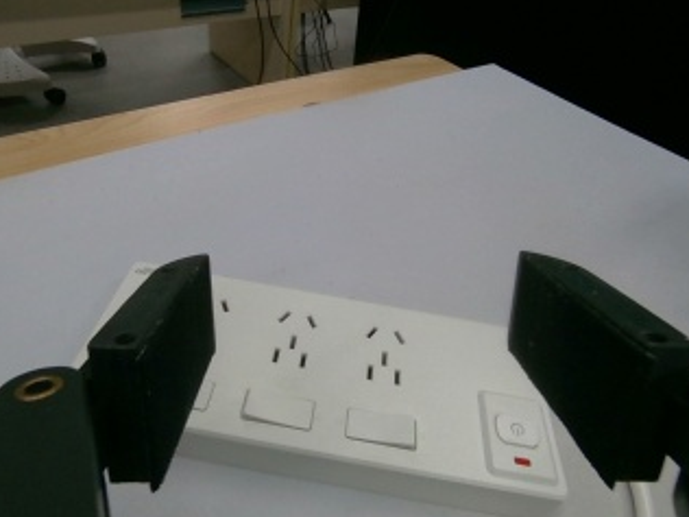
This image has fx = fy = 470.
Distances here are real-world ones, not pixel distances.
Compute the norm of the vector from the spot at (147, 498) to the spot at (644, 249). Use a full sentence.
The distance separating the spot at (147, 498) and the spot at (644, 249) is roughly 360 mm.

What's the camera's distance to the spot at (548, 269)? Use a full sentence.
The depth of the spot at (548, 269) is 96 mm.

Given the spot at (9, 206) and the spot at (147, 498), return the one farther from the camera. Use a full sentence.
Of the spot at (9, 206) and the spot at (147, 498), the more remote from the camera is the spot at (9, 206).

If I'm looking through this camera, how far away is the spot at (624, 395)? Use a full sentence.
The camera sees the spot at (624, 395) at a depth of 75 mm.

